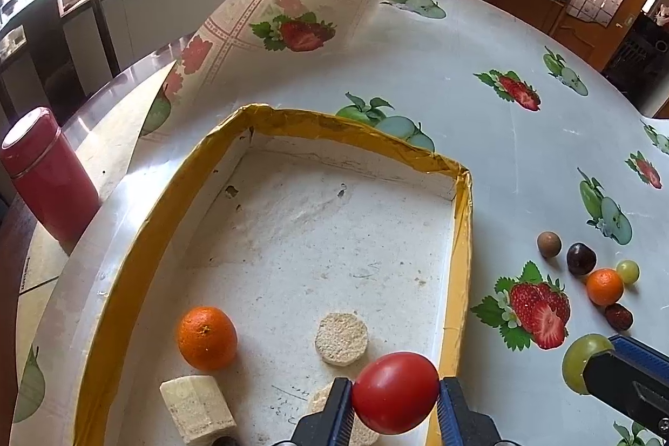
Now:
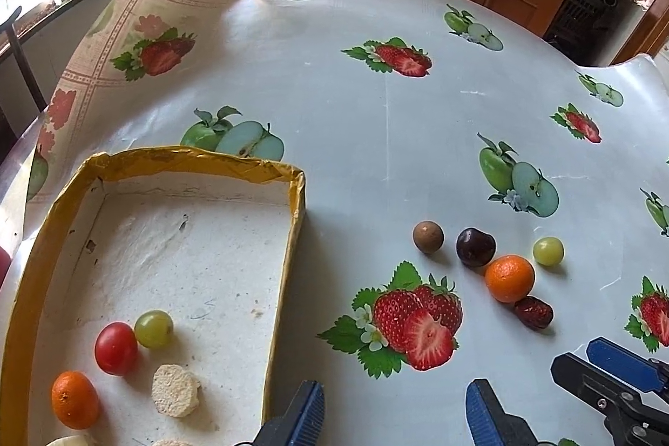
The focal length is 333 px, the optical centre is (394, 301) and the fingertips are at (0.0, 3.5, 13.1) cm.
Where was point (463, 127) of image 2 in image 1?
[565, 159]
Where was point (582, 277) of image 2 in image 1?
[647, 297]
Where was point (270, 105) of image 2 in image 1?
[417, 107]
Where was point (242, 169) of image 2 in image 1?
[410, 155]
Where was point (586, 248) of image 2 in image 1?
[649, 274]
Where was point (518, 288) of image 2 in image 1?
[613, 294]
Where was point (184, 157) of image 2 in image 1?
[355, 131]
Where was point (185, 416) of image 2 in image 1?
[348, 365]
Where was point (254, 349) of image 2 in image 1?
[418, 311]
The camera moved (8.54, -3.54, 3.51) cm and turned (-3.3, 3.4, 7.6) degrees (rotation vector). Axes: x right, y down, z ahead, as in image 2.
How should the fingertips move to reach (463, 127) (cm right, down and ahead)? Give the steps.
Match in image 1: (565, 159)
Lens distortion: too large to triangulate
Depth ≈ 27.5 cm
Right of the camera ≈ 6.4 cm
Down from the camera ≈ -16.3 cm
Offset = (right, down, depth) - fingertips = (6.4, -16.3, 27.5) - (0.0, 3.5, 13.1) = (6.4, -19.8, 14.4) cm
Would closing now pinch that exact spot? no
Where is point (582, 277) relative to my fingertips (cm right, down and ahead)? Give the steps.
Match in image 1: (647, 297)
Lens distortion: too large to triangulate
Depth ≈ 26.1 cm
Right of the camera ≈ 16.8 cm
Down from the camera ≈ -2.2 cm
Offset = (right, down, depth) - fingertips = (16.8, -2.2, 26.1) - (0.0, 3.5, 13.1) = (16.8, -5.7, 13.0) cm
Would closing now pinch that exact spot? no
